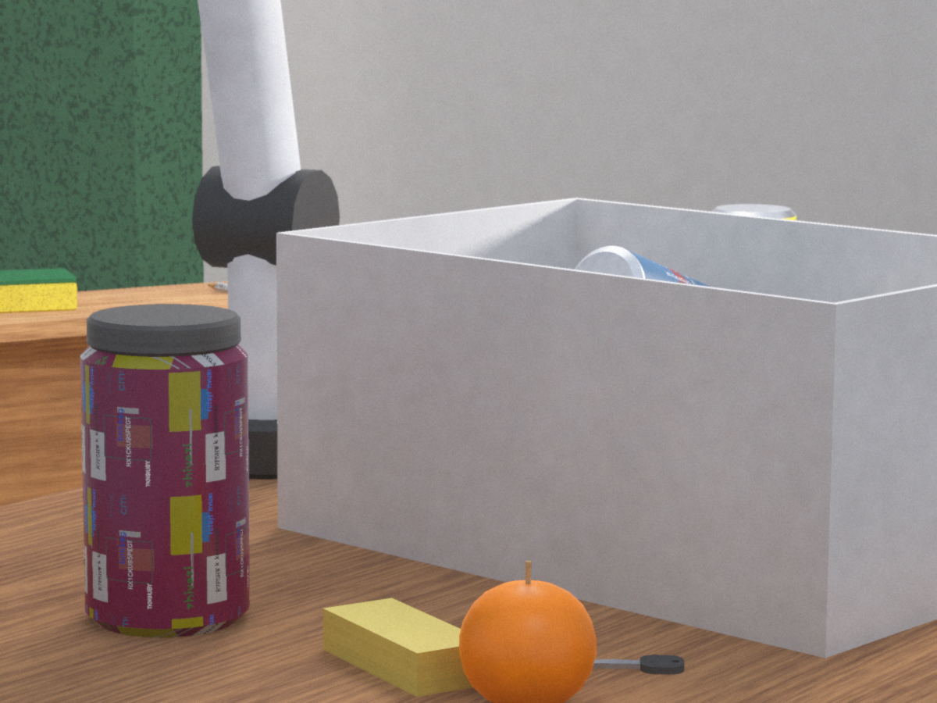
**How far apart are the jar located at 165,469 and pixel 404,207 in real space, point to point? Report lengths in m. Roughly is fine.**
3.0m

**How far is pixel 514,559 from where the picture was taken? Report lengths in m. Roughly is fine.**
1.4m

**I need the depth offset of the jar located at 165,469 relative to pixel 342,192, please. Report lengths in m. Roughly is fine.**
-2.9m

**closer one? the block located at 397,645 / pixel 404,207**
The block located at 397,645

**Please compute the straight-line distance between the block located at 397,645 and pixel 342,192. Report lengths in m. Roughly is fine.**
3.0m

